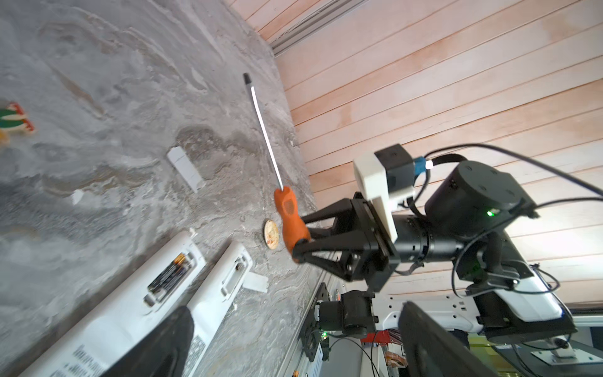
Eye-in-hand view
the orange screwdriver located at (296, 233) offset from the gripper tips along pointing direction	0.126 metres.
the orange screwdriver located at (296, 233) offset from gripper (L/R)	Right: 0.004 metres.
